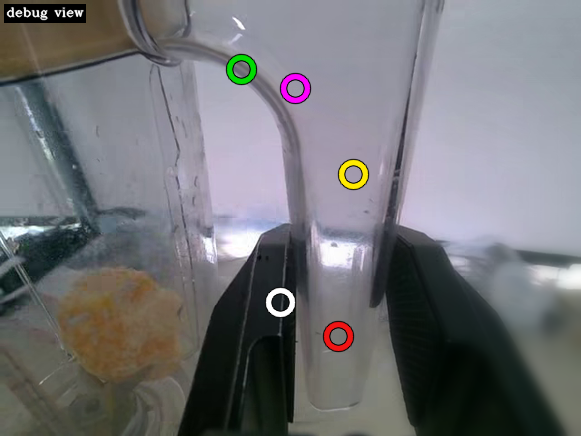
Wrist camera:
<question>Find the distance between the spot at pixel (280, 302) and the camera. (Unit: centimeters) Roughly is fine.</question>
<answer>about 6 centimetres</answer>
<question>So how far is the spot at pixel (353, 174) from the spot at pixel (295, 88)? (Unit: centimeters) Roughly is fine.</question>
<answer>about 2 centimetres</answer>
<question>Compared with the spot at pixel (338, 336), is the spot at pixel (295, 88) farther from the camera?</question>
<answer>no</answer>
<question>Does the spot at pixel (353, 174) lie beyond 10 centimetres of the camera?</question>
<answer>no</answer>
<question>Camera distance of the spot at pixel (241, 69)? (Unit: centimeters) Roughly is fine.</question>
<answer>about 8 centimetres</answer>
